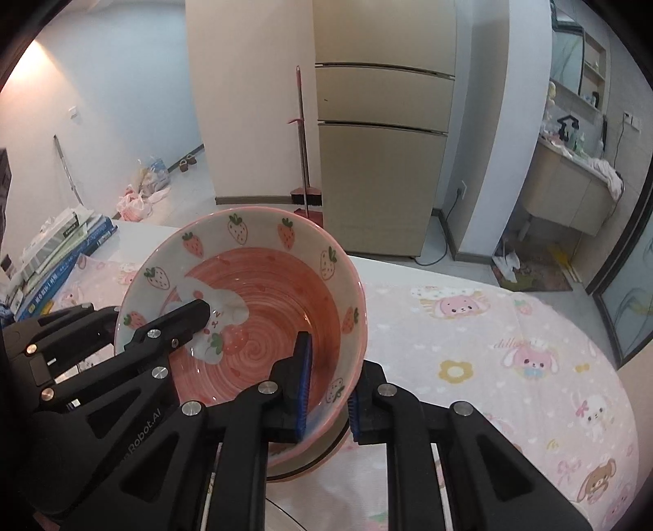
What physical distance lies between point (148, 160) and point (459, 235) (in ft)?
9.906

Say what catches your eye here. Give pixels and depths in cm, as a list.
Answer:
- pink cartoon cloth [490,347]: 20.4 cm

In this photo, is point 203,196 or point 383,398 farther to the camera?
point 203,196

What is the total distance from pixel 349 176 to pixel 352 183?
35 mm

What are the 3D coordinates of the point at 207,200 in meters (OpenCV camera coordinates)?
(-0.988, -0.626, 1.863)

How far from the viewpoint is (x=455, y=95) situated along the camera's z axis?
3.305 feet

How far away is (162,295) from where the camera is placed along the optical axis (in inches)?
4.75

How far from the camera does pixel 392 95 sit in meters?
0.720

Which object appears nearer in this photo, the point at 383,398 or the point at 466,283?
the point at 383,398

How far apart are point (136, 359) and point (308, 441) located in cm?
7.5

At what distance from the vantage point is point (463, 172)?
1186mm

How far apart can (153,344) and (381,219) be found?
3.753 ft

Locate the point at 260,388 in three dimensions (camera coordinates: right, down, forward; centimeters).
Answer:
(-2.2, 3.9, 7.8)

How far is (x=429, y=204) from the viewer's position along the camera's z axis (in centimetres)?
103.6

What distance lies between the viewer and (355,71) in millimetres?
675

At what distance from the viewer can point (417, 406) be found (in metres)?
0.068

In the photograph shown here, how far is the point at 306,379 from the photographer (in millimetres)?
87

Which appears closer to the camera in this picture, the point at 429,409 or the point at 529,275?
the point at 429,409
